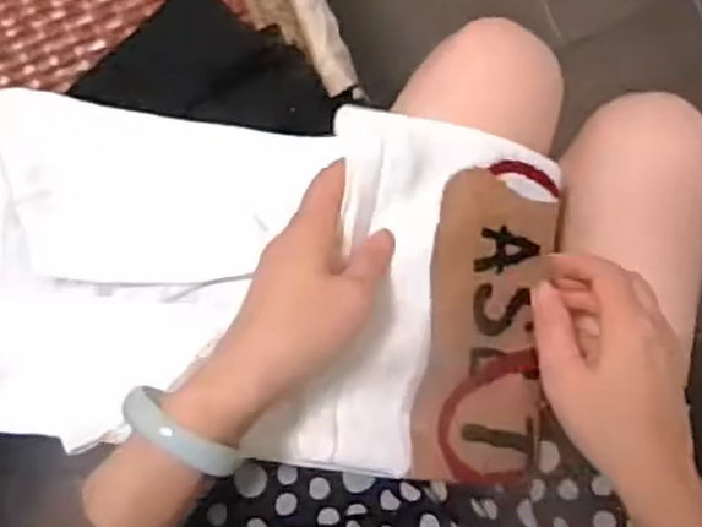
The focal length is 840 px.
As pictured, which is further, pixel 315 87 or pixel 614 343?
pixel 315 87

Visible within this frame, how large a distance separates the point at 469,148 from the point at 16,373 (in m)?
0.289

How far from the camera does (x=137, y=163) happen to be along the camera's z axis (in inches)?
19.34

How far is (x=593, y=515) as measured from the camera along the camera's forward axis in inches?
19.21

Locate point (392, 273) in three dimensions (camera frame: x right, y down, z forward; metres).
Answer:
(0.022, 0.006, 0.450)

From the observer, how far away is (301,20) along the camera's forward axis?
0.548m

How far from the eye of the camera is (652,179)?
0.551 m

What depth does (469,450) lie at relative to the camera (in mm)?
474

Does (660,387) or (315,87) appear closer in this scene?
(660,387)

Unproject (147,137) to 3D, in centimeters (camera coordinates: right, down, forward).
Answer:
(-11.8, -7.3, 49.1)

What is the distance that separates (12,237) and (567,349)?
0.321 meters

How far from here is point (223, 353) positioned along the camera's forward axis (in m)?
0.391

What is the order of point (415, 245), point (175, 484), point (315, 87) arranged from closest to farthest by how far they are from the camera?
point (175, 484) < point (415, 245) < point (315, 87)

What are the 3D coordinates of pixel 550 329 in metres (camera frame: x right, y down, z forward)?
(0.105, 0.034, 0.439)

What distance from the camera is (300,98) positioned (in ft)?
1.684

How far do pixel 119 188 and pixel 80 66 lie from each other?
8.4 cm

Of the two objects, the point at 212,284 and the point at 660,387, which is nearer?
the point at 660,387

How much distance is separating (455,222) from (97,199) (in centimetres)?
20.7

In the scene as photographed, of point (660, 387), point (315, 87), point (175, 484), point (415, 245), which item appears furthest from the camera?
point (315, 87)

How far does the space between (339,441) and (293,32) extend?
26.3 centimetres

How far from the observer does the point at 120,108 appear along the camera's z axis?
19.41 inches

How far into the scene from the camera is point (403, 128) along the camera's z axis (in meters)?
0.461

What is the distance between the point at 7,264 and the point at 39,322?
0.040 metres
